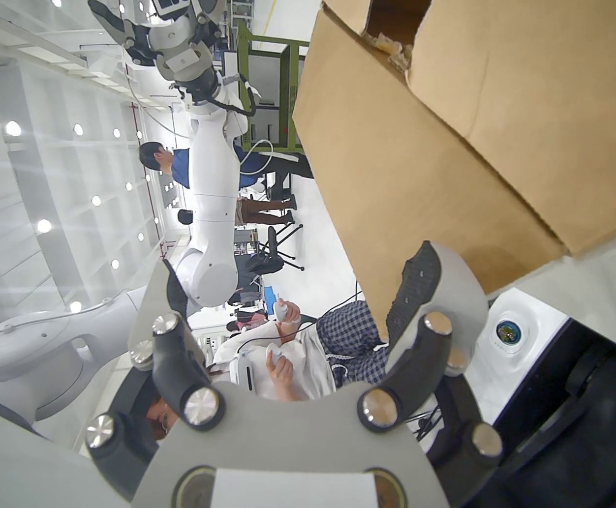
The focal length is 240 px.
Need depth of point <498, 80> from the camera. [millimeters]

Close to 82 millimeters.

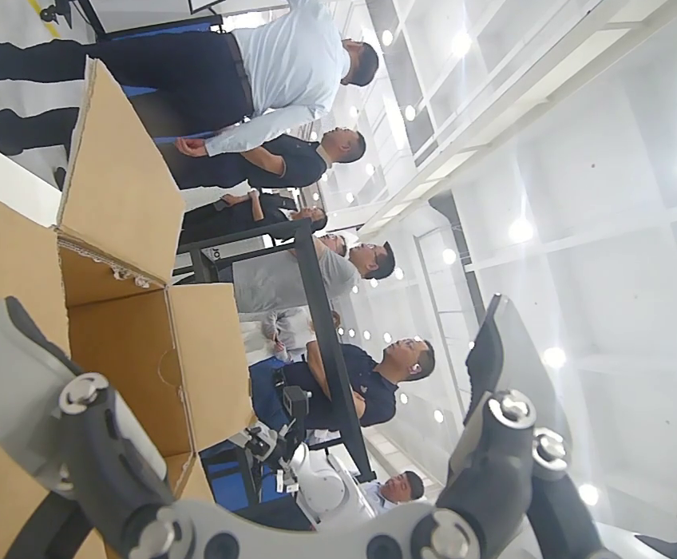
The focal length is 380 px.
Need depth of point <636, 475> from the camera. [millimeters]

Close to 4354 millimeters.

